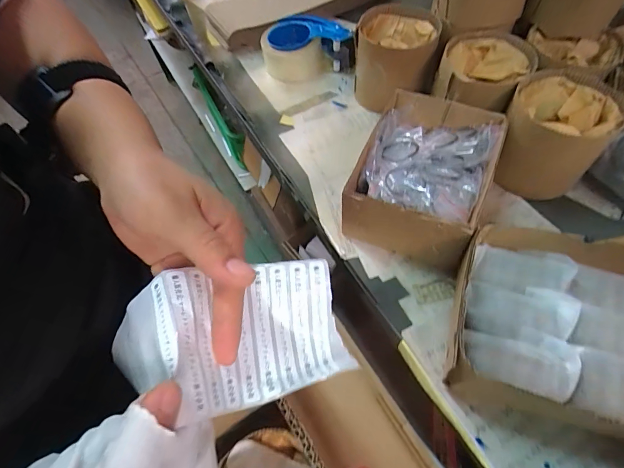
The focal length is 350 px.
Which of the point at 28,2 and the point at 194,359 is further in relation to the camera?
the point at 28,2

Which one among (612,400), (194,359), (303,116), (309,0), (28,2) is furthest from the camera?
(309,0)

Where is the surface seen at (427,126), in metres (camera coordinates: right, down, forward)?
(0.156, -0.145, 0.474)

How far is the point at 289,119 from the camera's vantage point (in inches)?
22.93

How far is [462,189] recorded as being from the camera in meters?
0.391

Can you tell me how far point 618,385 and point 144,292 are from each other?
1.294ft

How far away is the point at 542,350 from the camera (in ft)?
1.089

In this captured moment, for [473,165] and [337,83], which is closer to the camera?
[473,165]

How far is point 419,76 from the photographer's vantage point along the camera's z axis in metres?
0.531

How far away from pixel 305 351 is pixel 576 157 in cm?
39.4

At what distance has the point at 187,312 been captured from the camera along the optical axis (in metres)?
0.197

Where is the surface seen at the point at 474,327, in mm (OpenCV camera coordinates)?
(160, 92, 348)

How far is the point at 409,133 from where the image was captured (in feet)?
1.452

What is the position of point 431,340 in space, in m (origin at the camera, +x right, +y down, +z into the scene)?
(0.132, 0.118, 0.388)

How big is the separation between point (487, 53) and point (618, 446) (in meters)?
0.480

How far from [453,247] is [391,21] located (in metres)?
0.395

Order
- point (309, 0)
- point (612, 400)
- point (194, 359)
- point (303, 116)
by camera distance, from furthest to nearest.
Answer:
point (309, 0)
point (303, 116)
point (612, 400)
point (194, 359)

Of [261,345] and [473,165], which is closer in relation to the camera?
[261,345]

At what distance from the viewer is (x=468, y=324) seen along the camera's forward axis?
1.145ft

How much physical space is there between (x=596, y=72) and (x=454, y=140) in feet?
0.705

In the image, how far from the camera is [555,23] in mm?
481

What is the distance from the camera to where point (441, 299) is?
0.411m

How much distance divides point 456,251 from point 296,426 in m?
0.252
